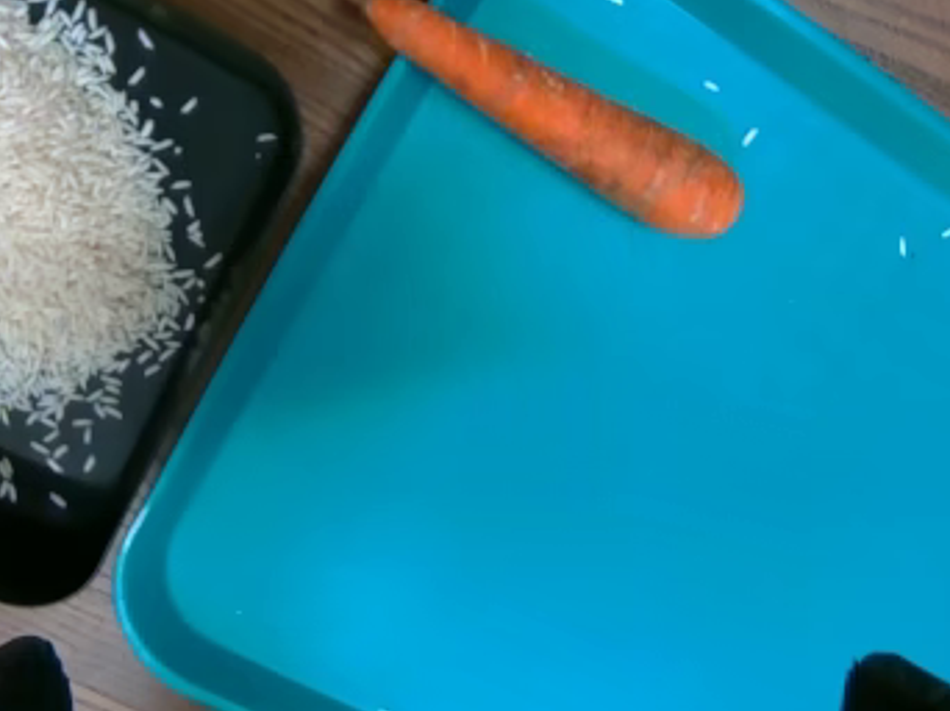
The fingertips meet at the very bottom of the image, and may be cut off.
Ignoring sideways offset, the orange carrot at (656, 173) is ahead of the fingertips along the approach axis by 19.8cm.
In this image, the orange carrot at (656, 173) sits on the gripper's right.
